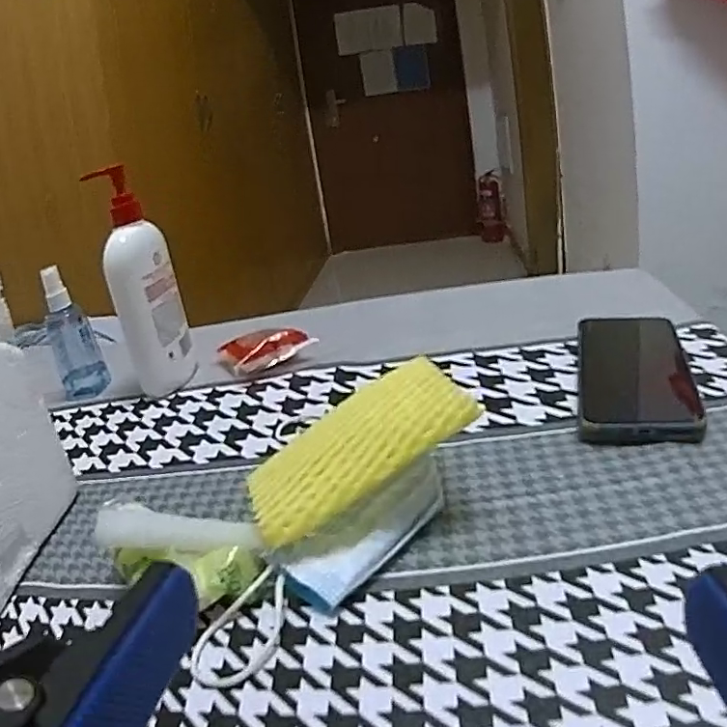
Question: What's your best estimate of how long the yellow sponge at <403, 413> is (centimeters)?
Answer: 11 cm

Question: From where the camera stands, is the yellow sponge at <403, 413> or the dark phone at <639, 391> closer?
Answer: the yellow sponge

